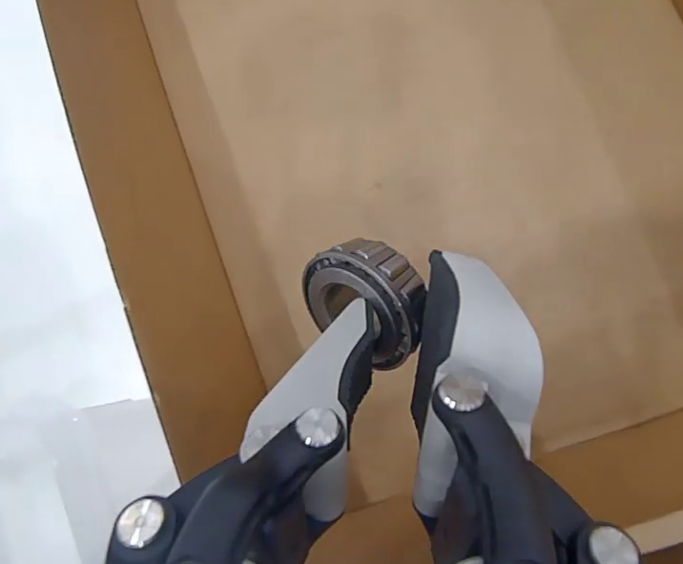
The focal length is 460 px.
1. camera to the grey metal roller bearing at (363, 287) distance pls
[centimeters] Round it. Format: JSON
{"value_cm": 12}
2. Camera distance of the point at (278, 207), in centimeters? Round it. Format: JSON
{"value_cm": 20}
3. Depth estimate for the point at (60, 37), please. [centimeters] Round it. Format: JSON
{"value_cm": 17}
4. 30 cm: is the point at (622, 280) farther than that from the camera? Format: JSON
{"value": false}
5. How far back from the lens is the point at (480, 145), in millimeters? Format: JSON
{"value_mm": 169}
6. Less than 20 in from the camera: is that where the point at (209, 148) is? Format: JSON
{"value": true}
